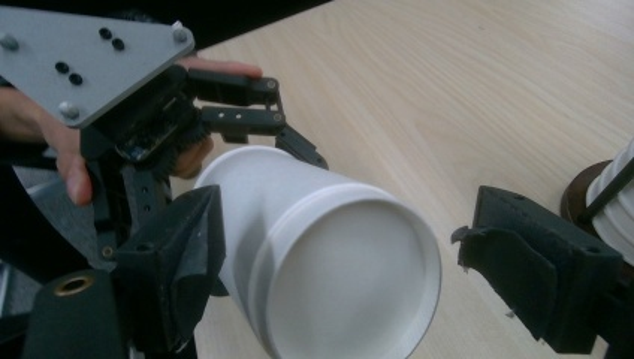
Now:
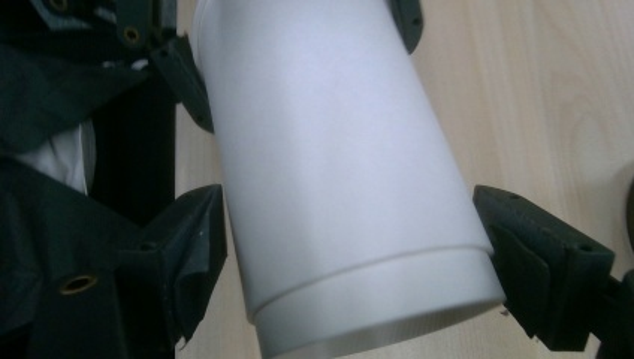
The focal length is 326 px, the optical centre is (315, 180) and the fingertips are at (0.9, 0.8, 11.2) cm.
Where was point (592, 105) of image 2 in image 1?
[495, 171]
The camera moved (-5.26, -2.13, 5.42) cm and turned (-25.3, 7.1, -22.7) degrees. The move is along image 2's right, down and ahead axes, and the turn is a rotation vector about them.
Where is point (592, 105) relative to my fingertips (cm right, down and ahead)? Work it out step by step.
In image 1: (495, 171)
Lens distortion: small
Corrected for the turn = (495, 171) rotated by (25.3, -7.1, 22.7) degrees = (473, 92)
Shift in x = 473 − 592 = -119 px
Pixels from centre = 473 − 315 = 158 px
Depth = (focal length × move right − pixels from centre × move ahead) / shift = (326 × (-5.26) − 158 × 5.42) / (-119) = (-1714.76 − 856.36) / (-119) = -2571.12 / (-119) = 21.6 cm
Right of the camera ≈ 18.6 cm
Down from the camera ≈ -5.0 cm
From the fingertips = (right, down, depth) − fingertips = (18.6, -5.0, 21.6) − (0.9, 0.8, 11.2) = (17.7, -5.8, 10.4) cm
Between the fingers? no
